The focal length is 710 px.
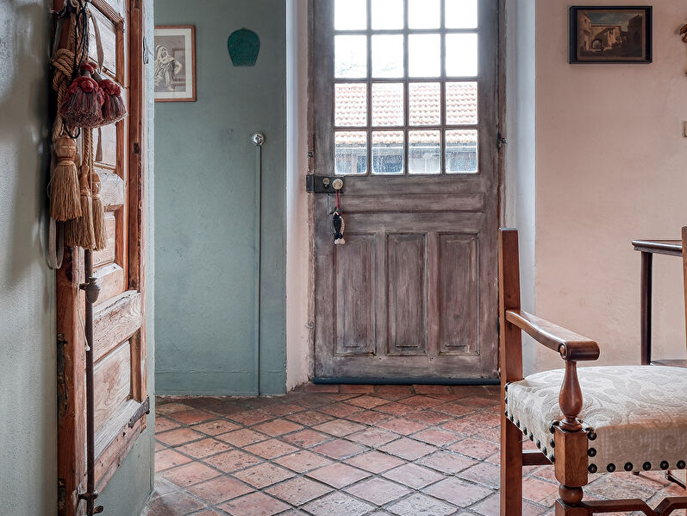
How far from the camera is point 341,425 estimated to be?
333 centimetres

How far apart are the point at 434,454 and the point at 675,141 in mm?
2127

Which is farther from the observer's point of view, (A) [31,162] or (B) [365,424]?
(B) [365,424]

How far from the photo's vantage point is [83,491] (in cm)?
169

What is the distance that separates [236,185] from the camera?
3819mm

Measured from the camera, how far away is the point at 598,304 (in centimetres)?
372

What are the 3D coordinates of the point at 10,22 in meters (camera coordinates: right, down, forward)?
(-0.62, -0.44, 1.36)

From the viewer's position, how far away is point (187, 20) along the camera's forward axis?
150 inches

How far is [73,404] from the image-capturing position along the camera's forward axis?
1.63 metres

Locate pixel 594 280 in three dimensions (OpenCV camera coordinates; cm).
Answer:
(135, 12, 371)

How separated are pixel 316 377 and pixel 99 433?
2.36 m

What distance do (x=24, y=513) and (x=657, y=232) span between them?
327cm

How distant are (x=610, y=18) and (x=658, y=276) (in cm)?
139

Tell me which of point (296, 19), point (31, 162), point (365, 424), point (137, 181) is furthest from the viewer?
point (296, 19)

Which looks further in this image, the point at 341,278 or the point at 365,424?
the point at 341,278

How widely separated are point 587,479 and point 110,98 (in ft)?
4.34

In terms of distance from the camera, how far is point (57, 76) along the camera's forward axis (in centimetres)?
154

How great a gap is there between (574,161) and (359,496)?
84.2 inches

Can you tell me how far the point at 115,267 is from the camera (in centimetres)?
204

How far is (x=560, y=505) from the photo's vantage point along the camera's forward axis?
5.25ft

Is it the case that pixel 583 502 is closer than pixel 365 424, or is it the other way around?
pixel 583 502

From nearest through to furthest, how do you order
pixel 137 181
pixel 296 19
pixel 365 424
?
pixel 137 181, pixel 365 424, pixel 296 19

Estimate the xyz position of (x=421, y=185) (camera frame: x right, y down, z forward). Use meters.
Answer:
(0.46, -0.42, 4.05)
